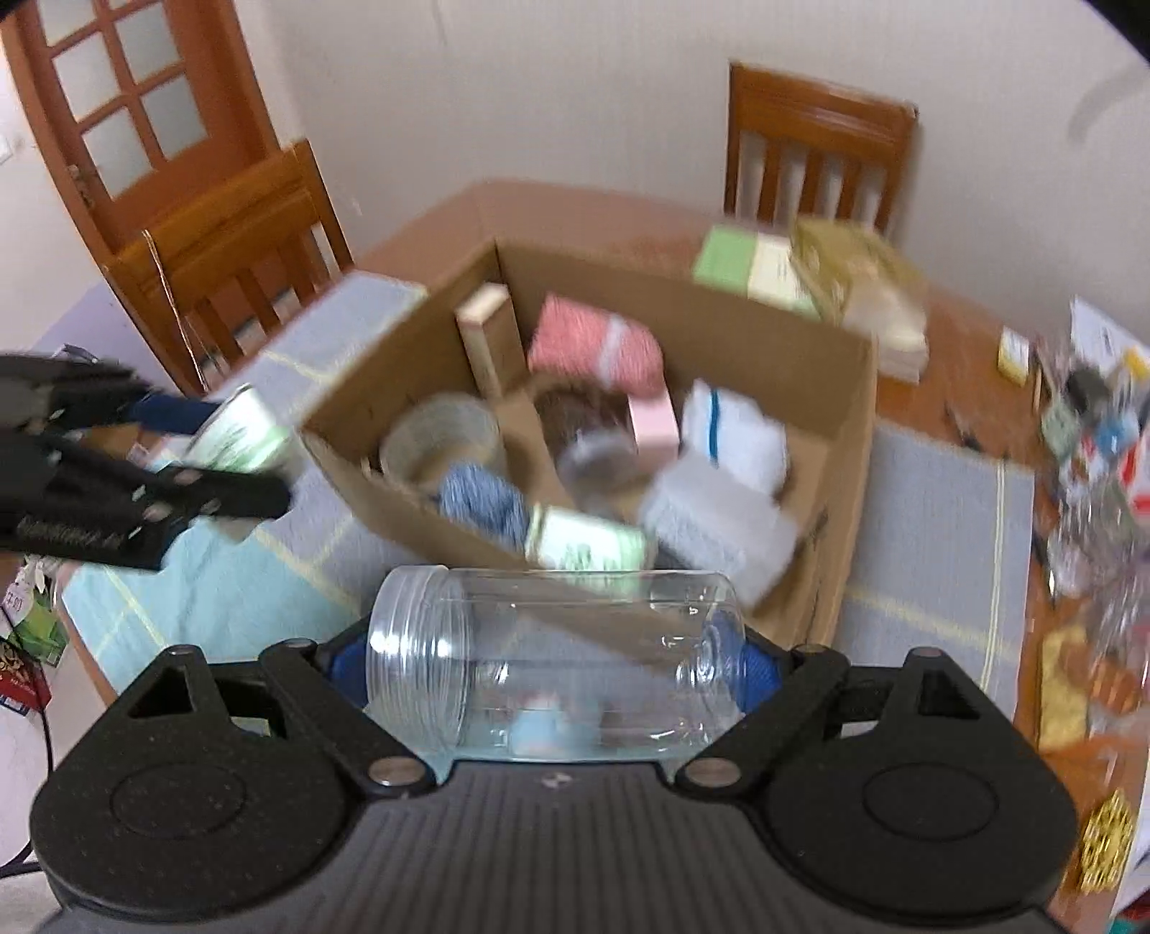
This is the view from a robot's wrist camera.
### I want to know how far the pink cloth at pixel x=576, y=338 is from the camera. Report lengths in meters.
0.333

